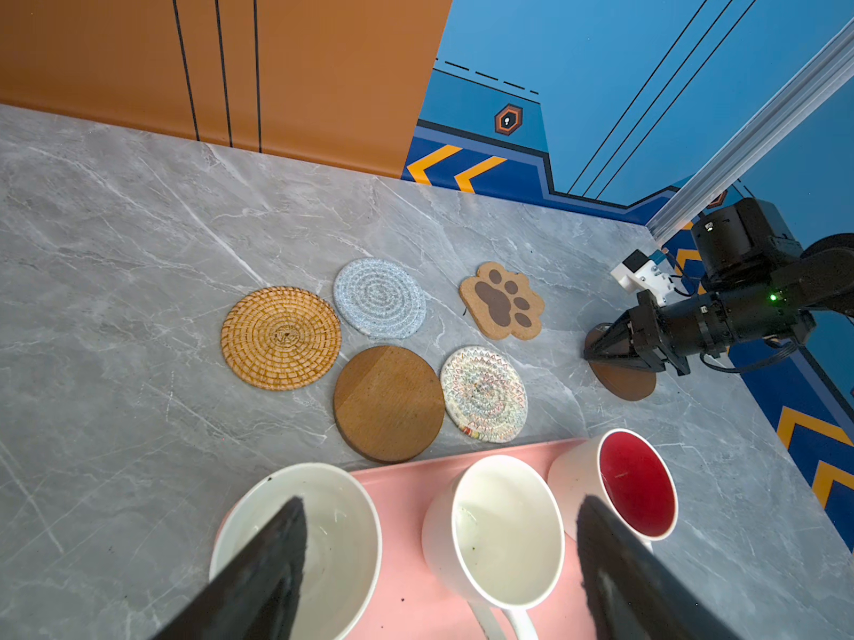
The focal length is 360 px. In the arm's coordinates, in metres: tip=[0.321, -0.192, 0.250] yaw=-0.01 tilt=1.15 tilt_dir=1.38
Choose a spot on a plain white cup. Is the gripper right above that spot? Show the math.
Plain white cup: at (498, 532)
Going straight down, the gripper lands at: (329, 574)
Offset right in the image ≈ 0.128 m
Offset up in the image ≈ 0.027 m
Image right, in the arm's axes = (cos(yaw), sin(yaw)) = (cos(-0.01), sin(-0.01)) = (1.000, -0.010)
Image up, in the arm's axes = (-sin(yaw), cos(yaw)) = (0.010, 1.000)
Move = offset right · image right + offset up · image up = 0.128 · (1.000, -0.010) + 0.027 · (0.010, 1.000) = (0.128, 0.026) m
Target = tip + move = (0.321, -0.192) + (0.128, 0.026) = (0.449, -0.166) m
Distance to move = √(0.128² + 0.026²) = 0.131 m
Lined up (within 0.02 m)? 0.131 ≥ 0.02, so no
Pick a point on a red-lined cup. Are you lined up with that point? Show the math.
Red-lined cup: at (637, 487)
Going straight down, the gripper lands at: (329, 574)
Offset right in the image ≈ 0.276 m
Offset up in the image ≈ 0.068 m
Image right, in the arm's axes = (cos(yaw), sin(yaw)) = (cos(-0.01), sin(-0.01)) = (1.000, -0.010)
Image up, in the arm's axes = (-sin(yaw), cos(yaw)) = (0.010, 1.000)
Move = offset right · image right + offset up · image up = 0.276 · (1.000, -0.010) + 0.068 · (0.010, 1.000) = (0.277, 0.065) m
Target = tip + move = (0.321, -0.192) + (0.277, 0.065) = (0.598, -0.127) m
Distance to move = √(0.277² + 0.065²) = 0.285 m
Lined up (within 0.02 m)? 0.285 ≥ 0.02, so no
